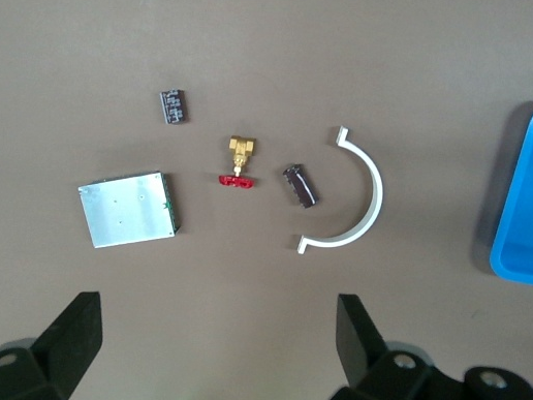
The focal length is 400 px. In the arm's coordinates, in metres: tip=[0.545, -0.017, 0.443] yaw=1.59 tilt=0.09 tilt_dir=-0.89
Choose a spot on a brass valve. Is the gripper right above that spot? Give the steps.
Brass valve: pixel (240, 160)
Spot straight below the gripper: (258, 163)
Gap right in the picture ≈ -0.026 m
Gap up in the picture ≈ 0.007 m
Picture right, in the arm's axes = (cos(yaw), sin(yaw)) = (cos(1.59), sin(1.59)) = (-0.019, 1.000)
Picture up, in the arm's axes = (-sin(yaw), cos(yaw)) = (-1.000, -0.019)
Move = gap right × picture right + gap up × picture up = -0.026 × (-0.019, 1.000) + 0.007 × (-1.000, -0.019) = (-0.007, -0.026) m
Target = tip + move = (0.545, -0.017) + (-0.007, -0.026) = (0.538, -0.043) m
Length of the move = √((-0.007)² + (-0.026)²) = 0.027 m
Lined up (within 0.02 m)? 0.027 ≥ 0.02, so no
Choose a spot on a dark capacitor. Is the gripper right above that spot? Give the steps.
Dark capacitor: pixel (299, 186)
Spot straight below the gripper: (258, 163)
Gap right in the picture ≈ 0.058 m
Gap up in the picture ≈ -0.032 m
Picture right, in the arm's axes = (cos(yaw), sin(yaw)) = (cos(1.59), sin(1.59)) = (-0.019, 1.000)
Picture up, in the arm's axes = (-sin(yaw), cos(yaw)) = (-1.000, -0.019)
Move = gap right × picture right + gap up × picture up = 0.058 × (-0.019, 1.000) + (-0.032) × (-1.000, -0.019) = (0.031, 0.059) m
Target = tip + move = (0.545, -0.017) + (0.031, 0.059) = (0.576, 0.042) m
Length of the move = √(0.031² + 0.059²) = 0.067 m
Lined up (within 0.02 m)? 0.067 ≥ 0.02, so no
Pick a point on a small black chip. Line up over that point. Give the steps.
Small black chip: pixel (175, 105)
Spot straight below the gripper: (258, 163)
Gap right in the picture ≈ -0.118 m
Gap up in the picture ≈ 0.088 m
Picture right, in the arm's axes = (cos(yaw), sin(yaw)) = (cos(1.59), sin(1.59)) = (-0.019, 1.000)
Picture up, in the arm's axes = (-sin(yaw), cos(yaw)) = (-1.000, -0.019)
Move = gap right × picture right + gap up × picture up = -0.118 × (-0.019, 1.000) + 0.088 × (-1.000, -0.019) = (-0.086, -0.120) m
Target = tip + move = (0.545, -0.017) + (-0.086, -0.120) = (0.459, -0.137) m
Length of the move = √((-0.086)² + (-0.120)²) = 0.148 m
Lined up before the move (within 0.02 m)? 0.148 ≥ 0.02, so no
